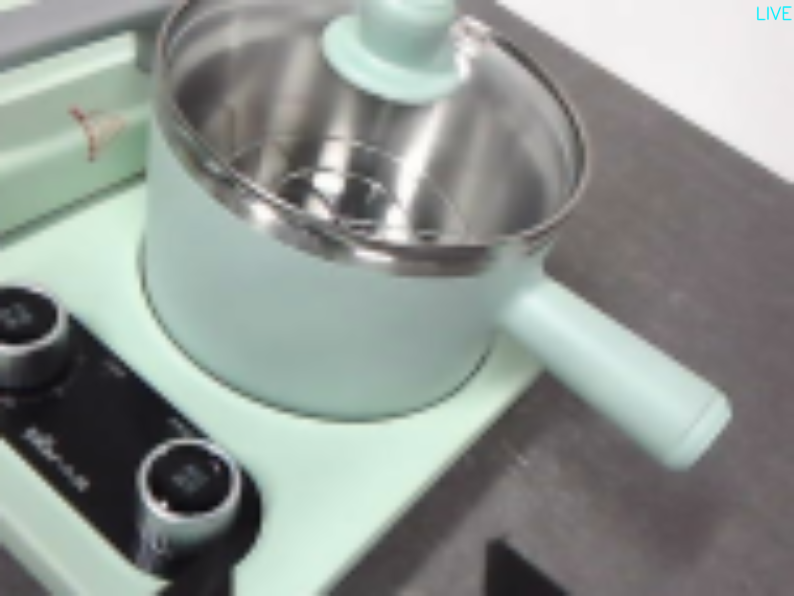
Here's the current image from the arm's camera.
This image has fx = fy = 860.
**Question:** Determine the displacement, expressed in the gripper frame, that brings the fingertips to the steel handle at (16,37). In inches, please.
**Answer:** Left by 5 inches / up by 3 inches / forward by 9 inches.

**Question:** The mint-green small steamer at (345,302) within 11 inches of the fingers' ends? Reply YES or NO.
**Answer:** YES.

